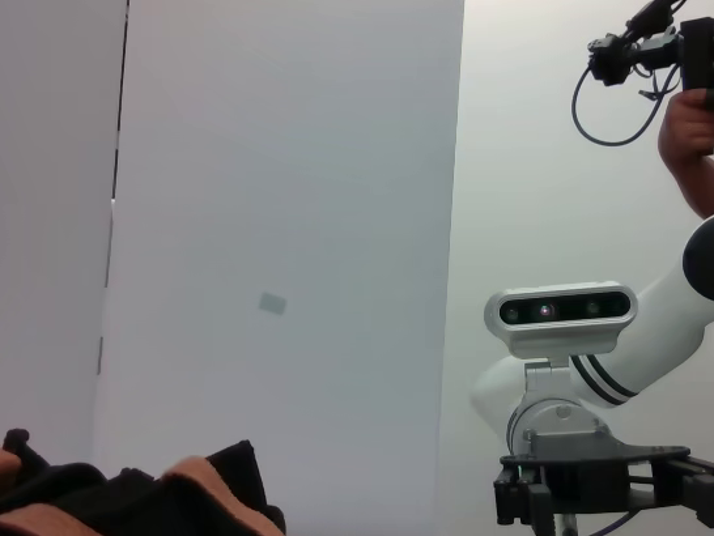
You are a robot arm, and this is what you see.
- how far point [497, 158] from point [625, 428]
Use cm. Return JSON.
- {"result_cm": 83.1}
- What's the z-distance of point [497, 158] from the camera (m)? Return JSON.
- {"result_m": 2.220}
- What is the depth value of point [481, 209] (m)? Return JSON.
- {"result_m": 2.228}
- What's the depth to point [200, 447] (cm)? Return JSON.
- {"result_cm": 93.3}
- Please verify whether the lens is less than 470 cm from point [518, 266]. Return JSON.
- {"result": true}
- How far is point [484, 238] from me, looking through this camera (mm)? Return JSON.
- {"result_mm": 2230}
